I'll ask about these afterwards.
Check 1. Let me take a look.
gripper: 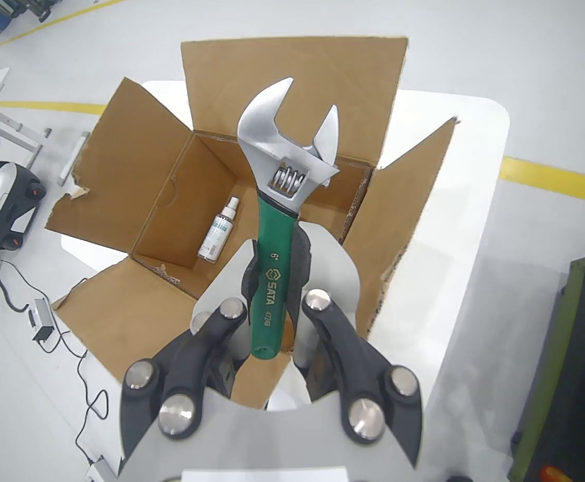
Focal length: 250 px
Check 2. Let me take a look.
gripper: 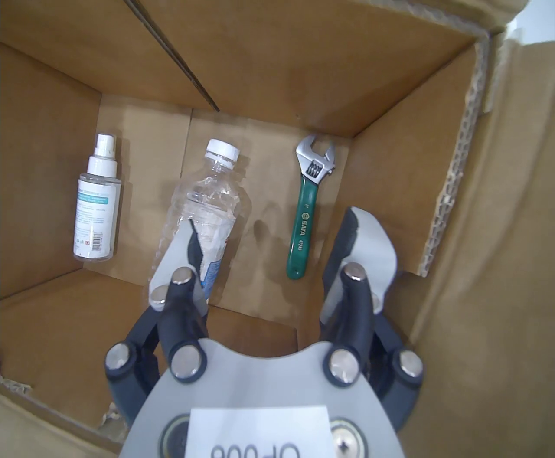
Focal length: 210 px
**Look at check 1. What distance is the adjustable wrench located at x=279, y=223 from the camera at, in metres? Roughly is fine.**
The distance between the lens and the adjustable wrench located at x=279, y=223 is 0.12 m.

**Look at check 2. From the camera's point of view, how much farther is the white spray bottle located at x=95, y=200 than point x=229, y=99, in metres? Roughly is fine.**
The additional distance from the camera to the white spray bottle located at x=95, y=200, beyond point x=229, y=99, is 0.03 m.

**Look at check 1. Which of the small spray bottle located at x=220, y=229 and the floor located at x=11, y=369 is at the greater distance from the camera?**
Checking the small spray bottle located at x=220, y=229 against the floor located at x=11, y=369, the farther from the camera turns out to be the floor.

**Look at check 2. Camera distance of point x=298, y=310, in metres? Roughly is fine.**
By my estimate, point x=298, y=310 is 0.24 m from the camera.

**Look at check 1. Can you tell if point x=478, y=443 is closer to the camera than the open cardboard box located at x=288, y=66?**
nope

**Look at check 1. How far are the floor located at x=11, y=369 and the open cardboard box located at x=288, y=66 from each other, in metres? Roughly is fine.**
In the real scene, the floor located at x=11, y=369 and the open cardboard box located at x=288, y=66 are separated by 2.41 m, point to point.

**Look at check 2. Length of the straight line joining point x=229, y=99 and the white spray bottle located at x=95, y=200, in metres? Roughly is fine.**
Measured point to point, point x=229, y=99 and the white spray bottle located at x=95, y=200 are 0.18 m apart.

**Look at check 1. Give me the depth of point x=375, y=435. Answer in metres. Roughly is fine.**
Point x=375, y=435 has a depth from the camera of 0.05 m.

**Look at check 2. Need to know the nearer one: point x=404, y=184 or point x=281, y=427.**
Comparing point x=404, y=184 and point x=281, y=427, the smaller distance from the camera belongs to point x=281, y=427.

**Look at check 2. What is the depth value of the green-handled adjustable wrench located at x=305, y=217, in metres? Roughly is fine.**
The camera is separated from the green-handled adjustable wrench located at x=305, y=217 by 0.22 m.

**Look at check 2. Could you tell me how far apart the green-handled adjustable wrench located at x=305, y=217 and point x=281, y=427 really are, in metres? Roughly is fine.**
From the green-handled adjustable wrench located at x=305, y=217 to point x=281, y=427 it is 0.19 m.

